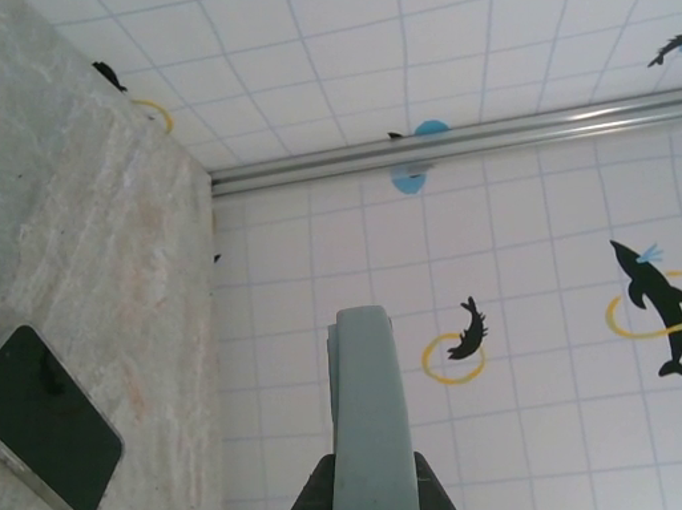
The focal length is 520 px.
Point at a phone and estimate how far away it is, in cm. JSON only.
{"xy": [15, 397], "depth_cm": 32.6}
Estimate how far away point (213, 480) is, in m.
0.60
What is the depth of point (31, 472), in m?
0.33
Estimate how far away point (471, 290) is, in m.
0.69
